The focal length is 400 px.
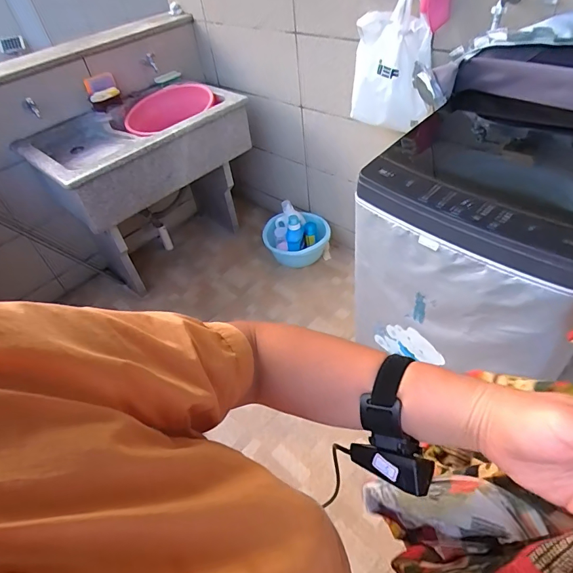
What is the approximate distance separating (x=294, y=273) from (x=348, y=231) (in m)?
0.402

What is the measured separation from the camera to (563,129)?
111.7 centimetres

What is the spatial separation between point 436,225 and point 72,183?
3.994 feet

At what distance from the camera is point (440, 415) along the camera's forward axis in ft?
1.039

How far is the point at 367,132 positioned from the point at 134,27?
1.074 metres

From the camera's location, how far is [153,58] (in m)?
1.765

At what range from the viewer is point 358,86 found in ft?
4.862

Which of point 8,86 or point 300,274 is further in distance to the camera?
point 300,274

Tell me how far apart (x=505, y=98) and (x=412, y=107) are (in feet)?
0.951

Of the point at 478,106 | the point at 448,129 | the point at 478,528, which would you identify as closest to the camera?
the point at 478,528

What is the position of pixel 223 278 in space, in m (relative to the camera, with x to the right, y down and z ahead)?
(-0.358, -0.046, 2.257)

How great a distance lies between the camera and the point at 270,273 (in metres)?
2.137

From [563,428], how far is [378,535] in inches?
48.73

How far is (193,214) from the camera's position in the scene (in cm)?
240.3

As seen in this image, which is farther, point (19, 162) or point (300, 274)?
point (300, 274)

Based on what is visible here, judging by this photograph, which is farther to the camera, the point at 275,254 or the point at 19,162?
the point at 275,254

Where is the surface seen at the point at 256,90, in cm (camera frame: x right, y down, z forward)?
(-15.0, -98.2, 200.1)

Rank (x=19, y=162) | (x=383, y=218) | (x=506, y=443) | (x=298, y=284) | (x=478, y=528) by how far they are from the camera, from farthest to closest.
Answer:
1. (x=298, y=284)
2. (x=19, y=162)
3. (x=383, y=218)
4. (x=478, y=528)
5. (x=506, y=443)

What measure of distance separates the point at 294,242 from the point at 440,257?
3.843 ft

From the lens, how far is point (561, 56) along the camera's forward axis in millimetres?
1027

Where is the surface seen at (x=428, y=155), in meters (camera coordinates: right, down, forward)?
(0.566, -0.524, 1.591)

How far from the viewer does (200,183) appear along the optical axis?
2311 millimetres

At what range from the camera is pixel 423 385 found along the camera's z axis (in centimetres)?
32.4
